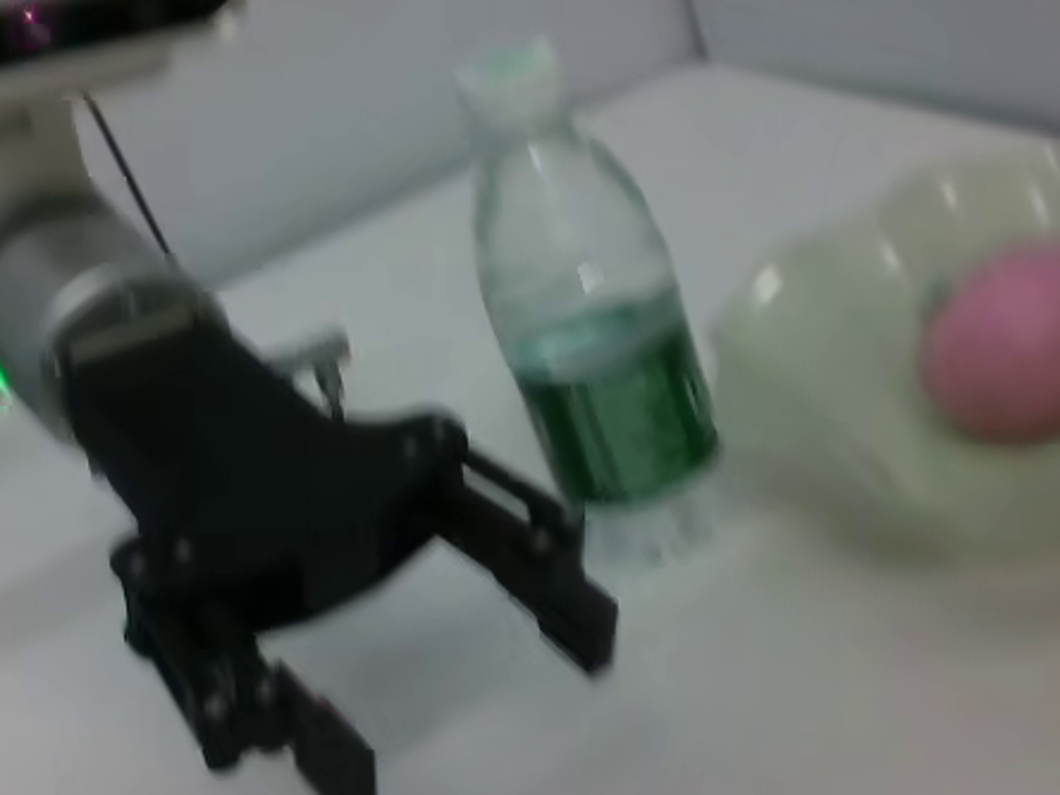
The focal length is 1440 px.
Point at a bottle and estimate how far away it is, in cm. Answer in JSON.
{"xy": [578, 275], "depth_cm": 43.3}
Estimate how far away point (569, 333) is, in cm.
43.8
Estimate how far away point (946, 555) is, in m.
0.440
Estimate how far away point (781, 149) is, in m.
0.752
